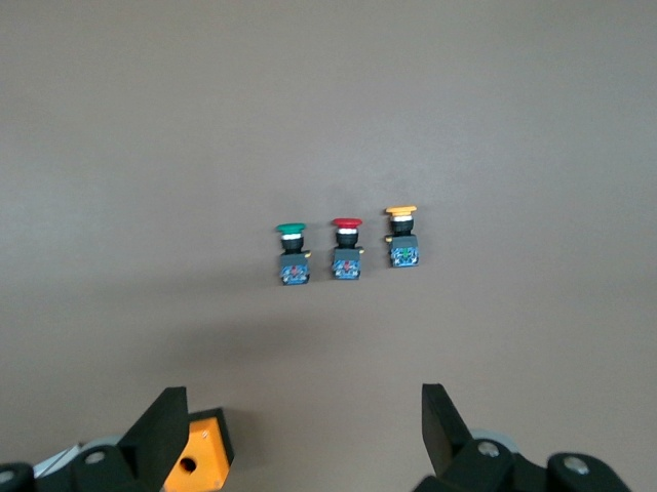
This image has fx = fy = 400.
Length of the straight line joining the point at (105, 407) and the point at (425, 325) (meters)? roughly 0.463 m
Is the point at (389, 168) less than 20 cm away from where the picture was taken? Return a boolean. false
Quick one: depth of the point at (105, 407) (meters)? roughly 0.555 m
